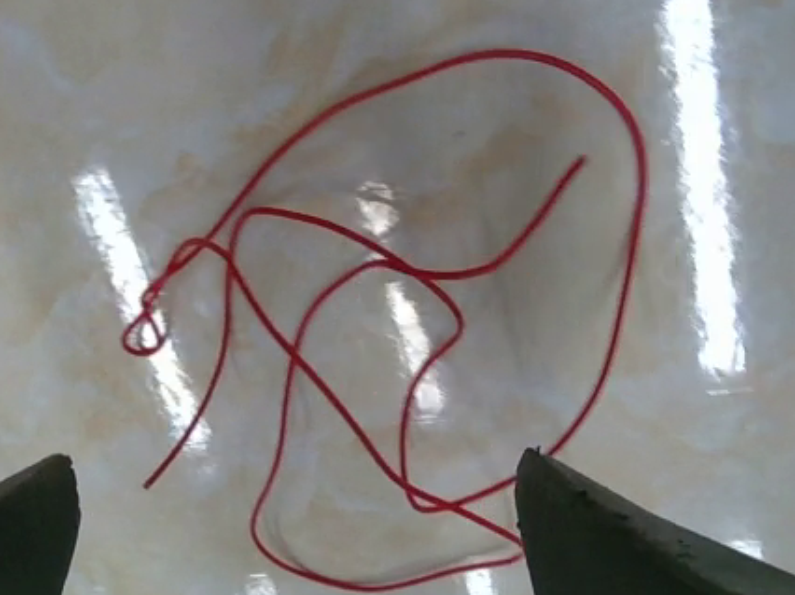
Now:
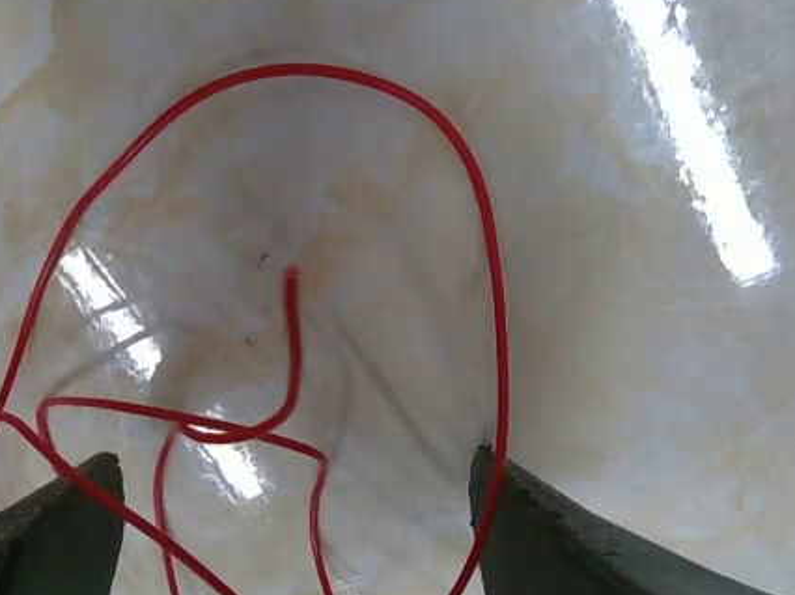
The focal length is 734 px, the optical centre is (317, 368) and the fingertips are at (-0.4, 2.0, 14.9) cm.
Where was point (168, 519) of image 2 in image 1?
[304, 339]
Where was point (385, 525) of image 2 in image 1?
[476, 384]
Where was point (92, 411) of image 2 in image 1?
[283, 224]
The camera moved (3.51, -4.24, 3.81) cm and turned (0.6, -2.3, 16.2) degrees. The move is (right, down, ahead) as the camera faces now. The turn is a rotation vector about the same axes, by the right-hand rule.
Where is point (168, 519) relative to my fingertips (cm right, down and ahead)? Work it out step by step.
Same point in image 1: (304, 339)
Lens distortion: small
Corrected for the turn = (304, 339) rotated by (-0.6, 2.3, -16.2) degrees = (327, 347)
Parallax in y = 347 - 519 = -172 px
Pixels from centre = 347 - 368 = -21 px
Depth = (focal length * move down - pixels from centre * move ahead) / parallax = (734 * (-4.24) - (-21) * 3.81) / (-172) = (-3112.16 - (-80.01)) / (-172) = -3032.15 / (-172) = 17.6 cm
Right of the camera = (x - centre x) * depth / focal length = (168 - 317) * 17.6 / 734 = -3.6 cm
Down from the camera = (y - centre y) * depth / focal length = (519 - 368) * 17.6 / 734 = 3.6 cm
From the fingertips = (right, down, depth) - fingertips = (-3.6, 3.6, 17.6) - (-0.4, 2.0, 14.9) = (-3.2, 1.6, 2.7) cm
Is that point where the fingertips would close? no
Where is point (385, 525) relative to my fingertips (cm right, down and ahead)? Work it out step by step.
Same point in image 1: (476, 384)
Lens distortion: small
Corrected for the turn = (476, 384) rotated by (-0.6, 2.3, -16.2) degrees = (506, 342)
Parallax in y = 342 - 525 = -183 px
Pixels from centre = 342 - 368 = -26 px
Depth = (focal length * move down - pixels from centre * move ahead) / parallax = (734 * (-4.24) - (-26) * 3.81) / (-183) = (-3112.16 - (-99.06)) / (-183) = -3013.1 / (-183) = 16.5 cm
Right of the camera = (x - centre x) * depth / focal length = (385 - 317) * 16.5 / 734 = 1.5 cm
Down from the camera = (y - centre y) * depth / focal length = (525 - 368) * 16.5 / 734 = 3.5 cm
From the fingertips = (right, down, depth) - fingertips = (1.5, 3.5, 16.5) - (-0.4, 2.0, 14.9) = (1.9, 1.5, 1.6) cm
Is that point where the fingertips would close? no
